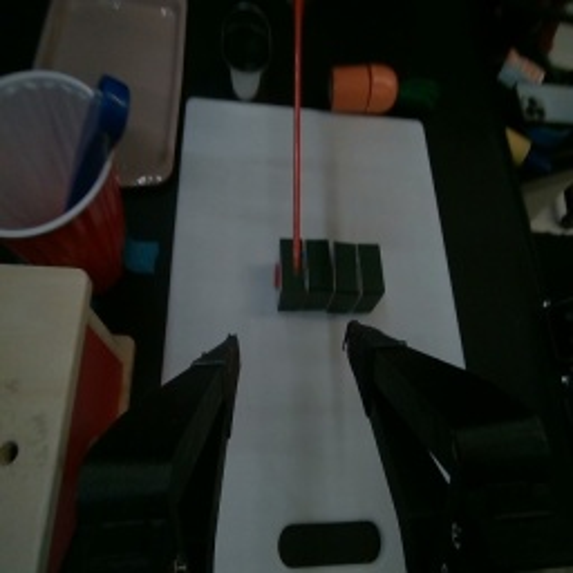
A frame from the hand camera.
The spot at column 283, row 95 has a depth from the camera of 41 centimetres.
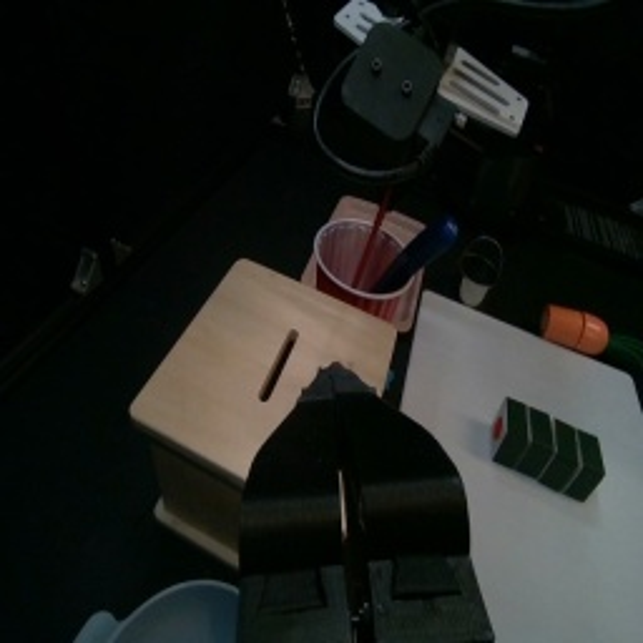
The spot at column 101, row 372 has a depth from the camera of 38 centimetres.
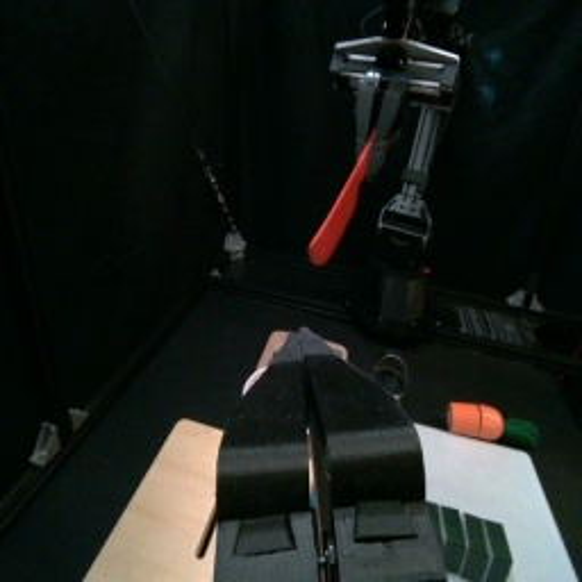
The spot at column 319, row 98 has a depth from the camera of 78 centimetres.
